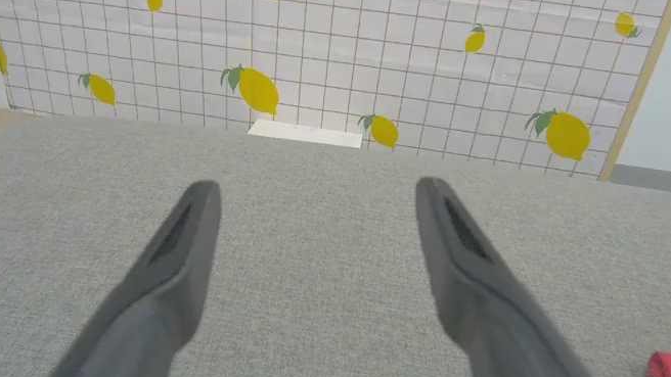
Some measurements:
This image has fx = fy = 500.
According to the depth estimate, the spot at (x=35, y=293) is 27.0 cm from the camera.
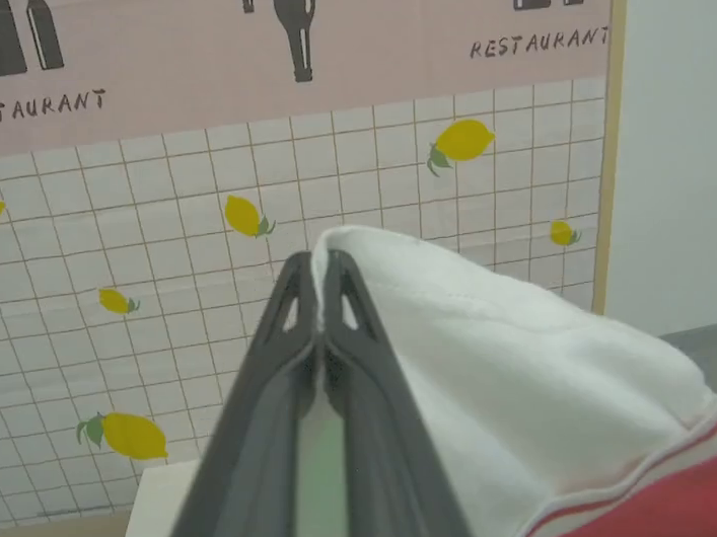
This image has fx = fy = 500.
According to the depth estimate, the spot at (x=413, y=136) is 59.5 cm from the camera.
